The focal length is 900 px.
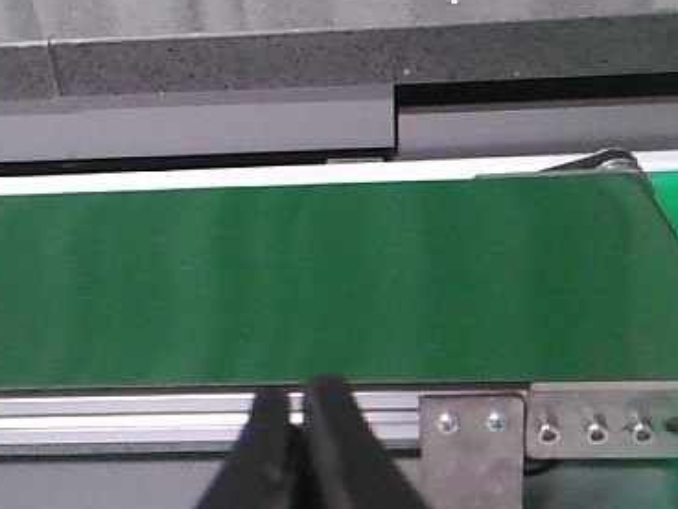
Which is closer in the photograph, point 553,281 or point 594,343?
point 594,343

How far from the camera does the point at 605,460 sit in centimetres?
30.4

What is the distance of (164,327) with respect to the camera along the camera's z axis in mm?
337

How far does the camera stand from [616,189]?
413 millimetres

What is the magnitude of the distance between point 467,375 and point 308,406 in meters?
0.205

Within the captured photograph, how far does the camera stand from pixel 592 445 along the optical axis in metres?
0.300

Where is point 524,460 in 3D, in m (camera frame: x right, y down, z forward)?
(0.061, 0.068, 0.310)

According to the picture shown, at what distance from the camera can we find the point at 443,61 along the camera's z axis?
1.874 ft

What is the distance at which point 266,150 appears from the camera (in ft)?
2.031

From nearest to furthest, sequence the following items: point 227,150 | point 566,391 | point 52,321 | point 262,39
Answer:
point 566,391, point 52,321, point 262,39, point 227,150

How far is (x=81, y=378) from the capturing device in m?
0.311

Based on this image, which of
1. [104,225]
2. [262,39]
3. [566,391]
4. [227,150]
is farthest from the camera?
[227,150]

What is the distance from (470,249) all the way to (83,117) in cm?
33.6

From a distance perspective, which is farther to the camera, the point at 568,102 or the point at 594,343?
the point at 568,102

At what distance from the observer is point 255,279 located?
1.187 ft

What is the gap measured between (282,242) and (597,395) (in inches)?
5.82

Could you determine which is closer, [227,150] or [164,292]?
[164,292]

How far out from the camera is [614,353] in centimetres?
31.2

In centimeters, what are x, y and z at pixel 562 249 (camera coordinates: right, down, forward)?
(9.0, -0.2, 37.2)

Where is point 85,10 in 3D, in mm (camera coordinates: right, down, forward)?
(-181, -174, 633)

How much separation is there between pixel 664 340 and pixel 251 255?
0.529 feet

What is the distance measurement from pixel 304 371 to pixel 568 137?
1.191 ft

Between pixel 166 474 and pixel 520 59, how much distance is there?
34.3 centimetres
